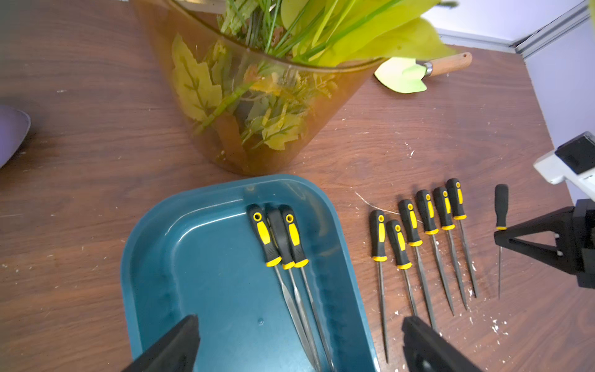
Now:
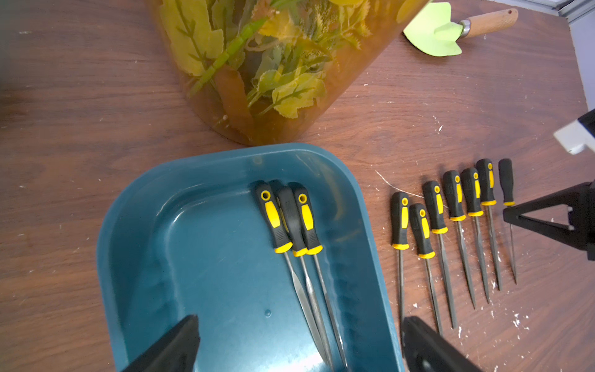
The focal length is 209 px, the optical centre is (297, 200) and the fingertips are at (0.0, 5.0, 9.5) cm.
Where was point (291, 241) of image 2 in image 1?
[280, 256]
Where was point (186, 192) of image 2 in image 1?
[190, 215]
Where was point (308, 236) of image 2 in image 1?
[295, 251]
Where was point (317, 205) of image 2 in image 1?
[303, 224]
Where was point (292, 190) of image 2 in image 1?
[280, 211]
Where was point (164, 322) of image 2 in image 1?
[169, 327]
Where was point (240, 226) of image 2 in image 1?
[236, 243]
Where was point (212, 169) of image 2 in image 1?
[212, 196]
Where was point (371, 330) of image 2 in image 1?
[354, 336]
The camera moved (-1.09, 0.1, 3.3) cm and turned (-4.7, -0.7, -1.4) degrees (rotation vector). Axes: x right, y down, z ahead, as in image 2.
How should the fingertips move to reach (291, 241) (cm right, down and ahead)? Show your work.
Match in image 1: (280, 256)
Lens distortion: small
With the camera's turn undone = (280, 256) rotated by (4.7, 0.7, 1.4) degrees = (282, 238)
Shift in x = 282 - 291 = -9 px, too small to triangulate
Estimated depth ~ 19.4 cm
Right of the camera ~ -0.6 cm
Down from the camera ~ 3.6 cm
From the fingertips = (right, down, depth) - fingertips = (-0.6, 3.6, 19.4) - (0.0, 5.0, 9.5) = (-0.6, -1.4, 9.9) cm
Would closing now pinch that exact spot? no
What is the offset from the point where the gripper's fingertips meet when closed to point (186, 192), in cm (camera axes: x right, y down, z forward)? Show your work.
Match in image 1: (190, 215)
Lens distortion: small
With the camera's turn undone = (190, 215) rotated by (4.7, 0.7, 1.4) degrees = (193, 195)
Shift in x = 193 - 186 = 7 px, too small to triangulate
Estimated depth ~ 16.4 cm
Right of the camera = (x - centre x) * depth / focal length = (186 - 297) * 16.4 / 209 = -8.7 cm
Down from the camera = (y - centre y) * depth / focal length = (192 - 200) * 16.4 / 209 = -0.6 cm
From the fingertips = (right, down, depth) - fingertips = (-8.7, -0.6, 16.4) - (0.0, 5.0, 9.5) = (-8.7, -5.6, 6.9) cm
Would closing now pinch that exact spot? no
